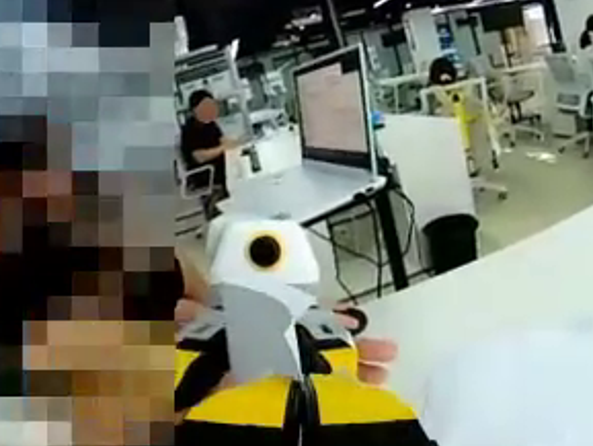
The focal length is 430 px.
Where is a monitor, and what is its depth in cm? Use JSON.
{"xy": [331, 83], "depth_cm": 84.8}
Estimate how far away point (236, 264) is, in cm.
29.1
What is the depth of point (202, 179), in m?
3.501
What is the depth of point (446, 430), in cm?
35.1
